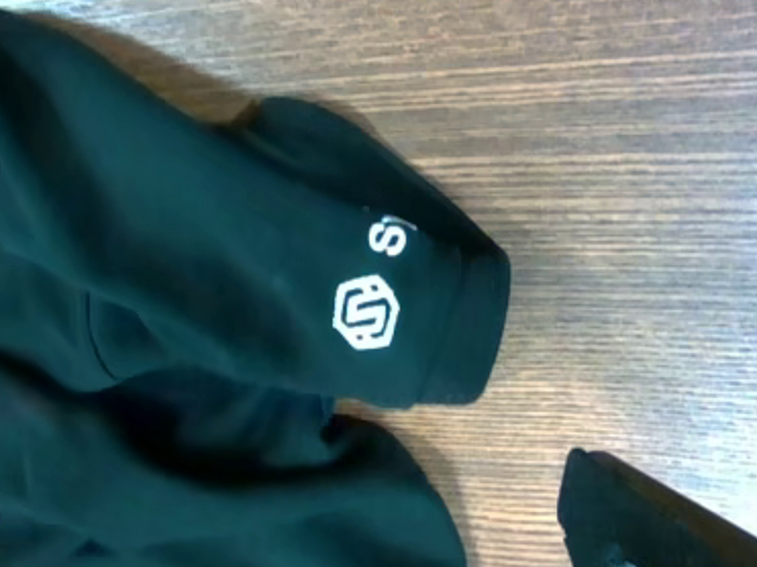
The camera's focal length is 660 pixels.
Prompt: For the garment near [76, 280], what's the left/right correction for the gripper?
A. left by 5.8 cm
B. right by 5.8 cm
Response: A.

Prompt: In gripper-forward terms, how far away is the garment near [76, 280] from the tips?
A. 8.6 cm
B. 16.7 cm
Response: A.

